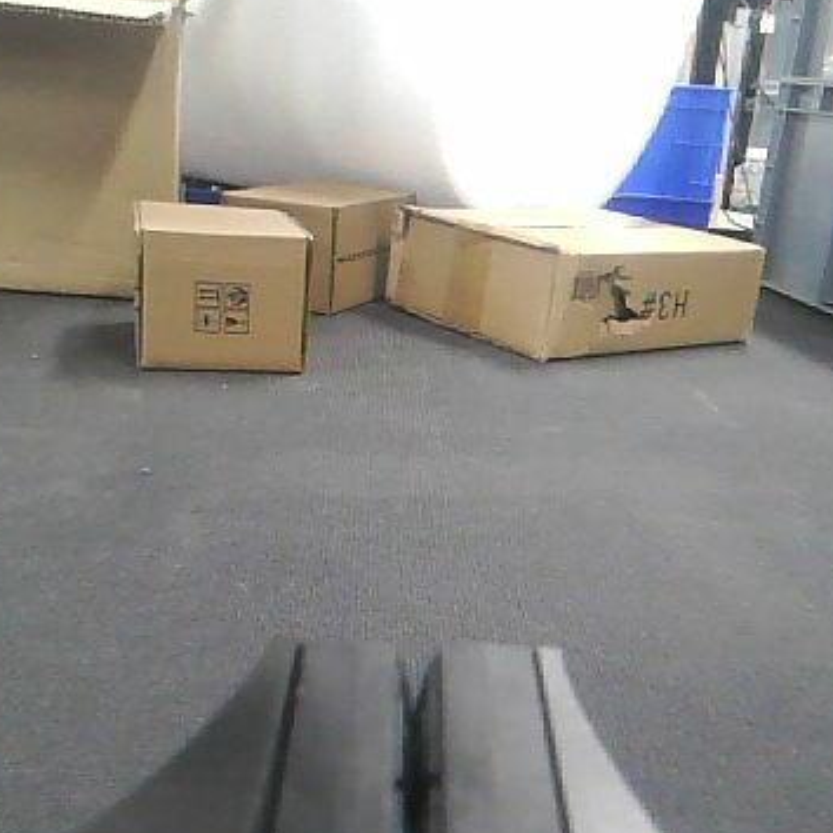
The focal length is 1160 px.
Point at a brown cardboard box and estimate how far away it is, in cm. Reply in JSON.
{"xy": [220, 269], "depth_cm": 76.7}
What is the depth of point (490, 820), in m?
0.086
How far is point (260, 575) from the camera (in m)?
0.498
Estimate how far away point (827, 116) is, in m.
1.163
